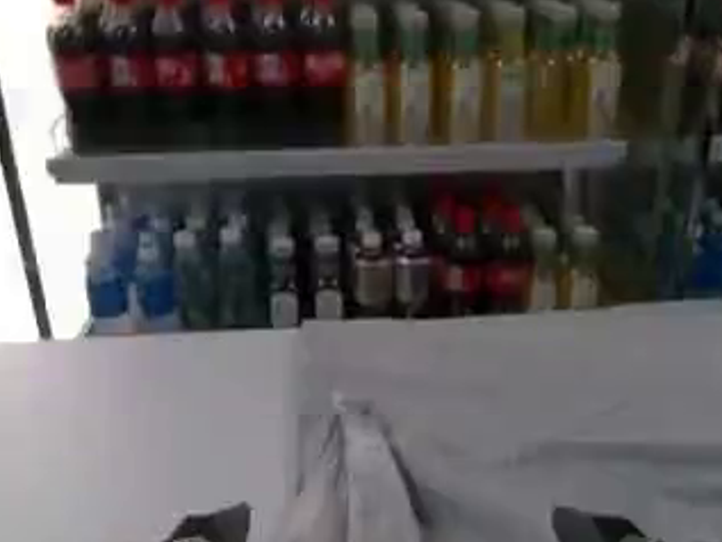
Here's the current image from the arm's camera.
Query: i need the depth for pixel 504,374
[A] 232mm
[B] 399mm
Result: [B] 399mm
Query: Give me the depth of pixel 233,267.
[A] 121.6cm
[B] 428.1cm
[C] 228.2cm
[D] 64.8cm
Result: [A] 121.6cm
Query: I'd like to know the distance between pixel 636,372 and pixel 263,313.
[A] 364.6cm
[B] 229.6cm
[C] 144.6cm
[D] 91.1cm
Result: [D] 91.1cm
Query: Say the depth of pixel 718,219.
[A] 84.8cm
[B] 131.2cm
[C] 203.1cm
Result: [B] 131.2cm
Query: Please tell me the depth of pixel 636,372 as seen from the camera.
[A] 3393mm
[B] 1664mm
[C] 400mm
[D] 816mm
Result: [C] 400mm
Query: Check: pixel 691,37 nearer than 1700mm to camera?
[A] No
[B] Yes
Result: [B] Yes
